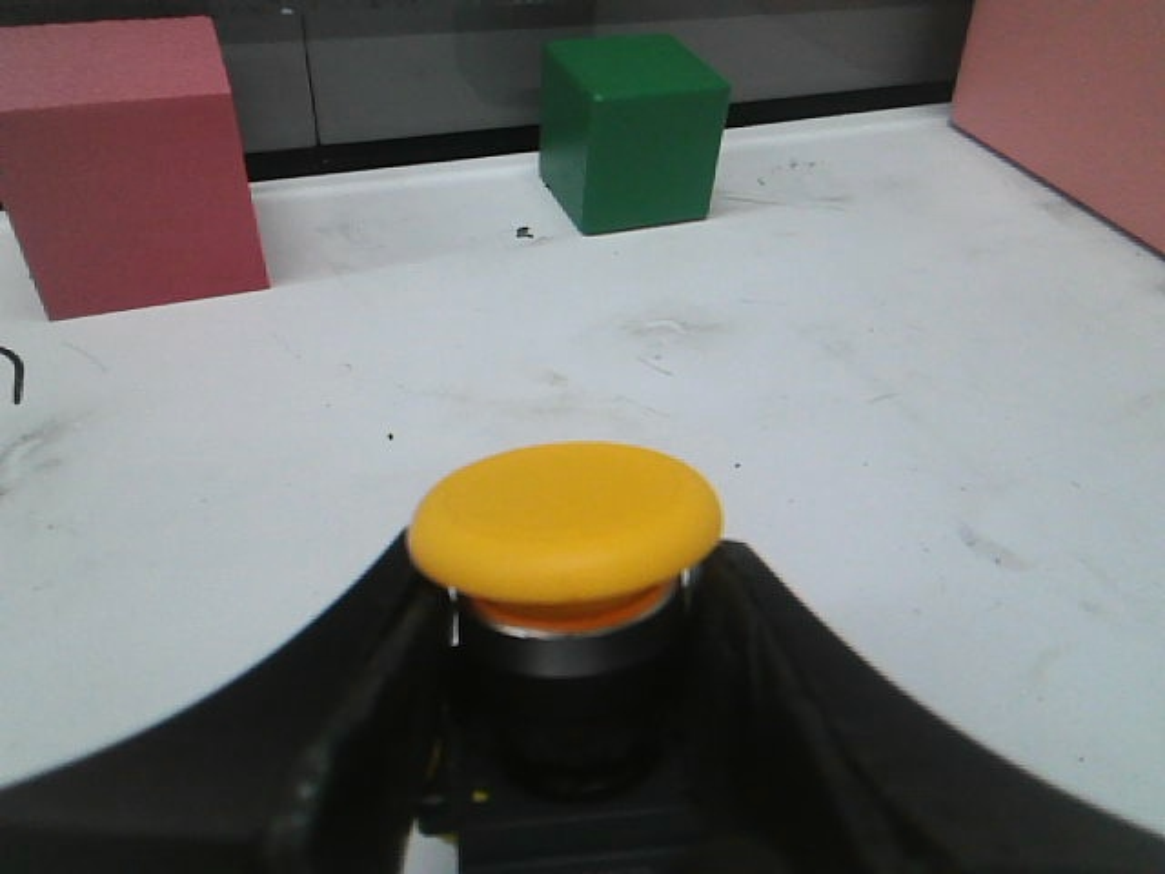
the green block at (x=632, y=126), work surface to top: 5.0 centimeters
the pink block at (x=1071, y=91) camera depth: 33.2 centimeters
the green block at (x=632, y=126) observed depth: 28.5 centimeters
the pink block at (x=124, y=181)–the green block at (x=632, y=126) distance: 14.7 centimeters
